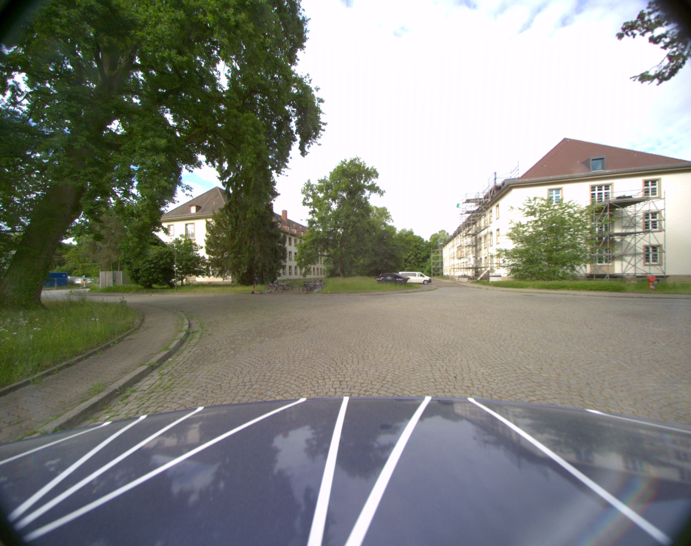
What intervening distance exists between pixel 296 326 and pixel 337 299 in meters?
8.46

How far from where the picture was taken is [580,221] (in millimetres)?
21826

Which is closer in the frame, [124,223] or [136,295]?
[124,223]

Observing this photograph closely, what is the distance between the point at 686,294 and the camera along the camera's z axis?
602 inches

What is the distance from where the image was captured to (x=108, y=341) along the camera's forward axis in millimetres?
6016

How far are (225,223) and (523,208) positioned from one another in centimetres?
3324

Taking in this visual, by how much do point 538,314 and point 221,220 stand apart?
31616 millimetres

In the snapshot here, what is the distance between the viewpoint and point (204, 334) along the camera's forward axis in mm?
7709

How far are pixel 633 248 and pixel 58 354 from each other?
139ft

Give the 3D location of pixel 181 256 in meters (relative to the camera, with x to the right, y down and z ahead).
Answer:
(-19.35, -2.25, 28.44)

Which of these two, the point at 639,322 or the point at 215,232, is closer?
the point at 639,322

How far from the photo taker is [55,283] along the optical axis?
37.2 ft

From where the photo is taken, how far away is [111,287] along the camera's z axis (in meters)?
28.8

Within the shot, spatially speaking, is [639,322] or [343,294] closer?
[639,322]

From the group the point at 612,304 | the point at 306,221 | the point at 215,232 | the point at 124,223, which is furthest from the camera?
the point at 306,221

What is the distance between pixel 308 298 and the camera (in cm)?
1825

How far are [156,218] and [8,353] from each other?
177 inches

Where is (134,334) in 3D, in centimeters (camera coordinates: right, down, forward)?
(-627, 174, 715)

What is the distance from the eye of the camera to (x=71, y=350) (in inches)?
192

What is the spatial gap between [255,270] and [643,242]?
4407cm

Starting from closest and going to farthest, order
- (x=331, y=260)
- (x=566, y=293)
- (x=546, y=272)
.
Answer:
(x=566, y=293), (x=546, y=272), (x=331, y=260)

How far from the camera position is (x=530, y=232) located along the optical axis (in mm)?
23022

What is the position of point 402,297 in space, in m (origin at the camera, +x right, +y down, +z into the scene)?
(3.64, 1.42, 15.81)
